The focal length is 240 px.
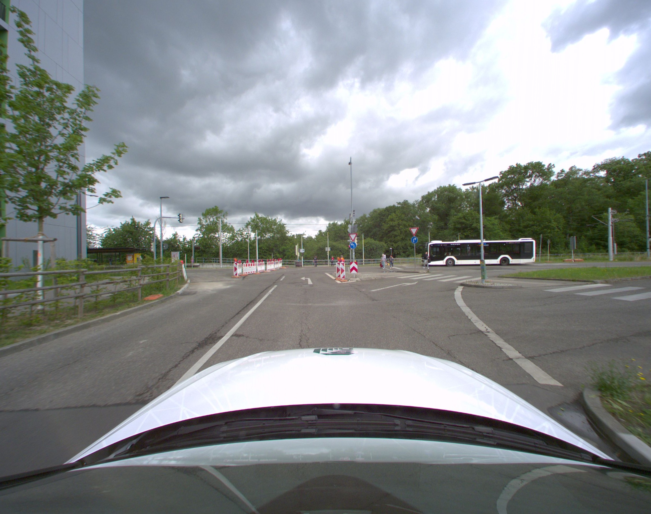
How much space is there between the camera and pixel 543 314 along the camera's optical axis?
6601mm

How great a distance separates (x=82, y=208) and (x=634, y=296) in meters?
17.8

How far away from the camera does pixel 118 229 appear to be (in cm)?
5259

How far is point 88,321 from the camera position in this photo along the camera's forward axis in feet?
18.4

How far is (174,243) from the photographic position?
166ft

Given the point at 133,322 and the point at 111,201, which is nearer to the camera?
the point at 133,322

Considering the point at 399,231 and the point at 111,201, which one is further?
the point at 399,231

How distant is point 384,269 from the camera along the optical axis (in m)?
26.4

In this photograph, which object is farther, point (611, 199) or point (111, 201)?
point (611, 199)

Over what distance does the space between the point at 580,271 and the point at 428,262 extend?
11559 millimetres

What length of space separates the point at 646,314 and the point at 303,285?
1223 cm

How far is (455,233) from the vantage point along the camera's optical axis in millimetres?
52719

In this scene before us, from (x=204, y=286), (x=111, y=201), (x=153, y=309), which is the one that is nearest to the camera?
(x=111, y=201)

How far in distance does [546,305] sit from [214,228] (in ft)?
176

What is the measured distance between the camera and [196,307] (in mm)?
7517

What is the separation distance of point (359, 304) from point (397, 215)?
69888 mm

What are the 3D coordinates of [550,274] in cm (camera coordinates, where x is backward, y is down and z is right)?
(-1441, 114, 1303)

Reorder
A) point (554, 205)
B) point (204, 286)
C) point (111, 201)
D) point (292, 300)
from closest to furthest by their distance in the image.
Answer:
1. point (111, 201)
2. point (292, 300)
3. point (204, 286)
4. point (554, 205)

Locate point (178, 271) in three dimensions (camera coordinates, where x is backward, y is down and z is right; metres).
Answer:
(-12.56, 0.82, -7.82)

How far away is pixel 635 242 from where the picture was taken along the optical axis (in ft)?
155

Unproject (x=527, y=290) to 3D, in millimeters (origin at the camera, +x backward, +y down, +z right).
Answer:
(-10728, 1501, 8697)

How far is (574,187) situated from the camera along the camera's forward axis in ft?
186

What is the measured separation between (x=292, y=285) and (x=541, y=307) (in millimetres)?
10485
